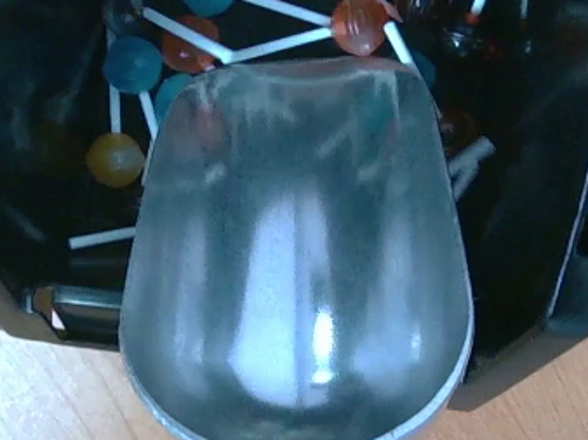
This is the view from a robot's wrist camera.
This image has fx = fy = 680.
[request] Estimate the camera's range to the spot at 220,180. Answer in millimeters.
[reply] About 114 mm from the camera.
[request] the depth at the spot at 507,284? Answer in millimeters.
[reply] Approximately 132 mm.
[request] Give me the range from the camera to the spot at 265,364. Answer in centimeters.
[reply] Its depth is about 9.9 cm.
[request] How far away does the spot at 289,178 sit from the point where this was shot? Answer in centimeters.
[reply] It's roughly 11.1 cm from the lens.
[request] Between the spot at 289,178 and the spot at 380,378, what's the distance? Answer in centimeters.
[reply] Estimated: 3.5 cm.
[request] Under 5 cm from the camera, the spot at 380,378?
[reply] no
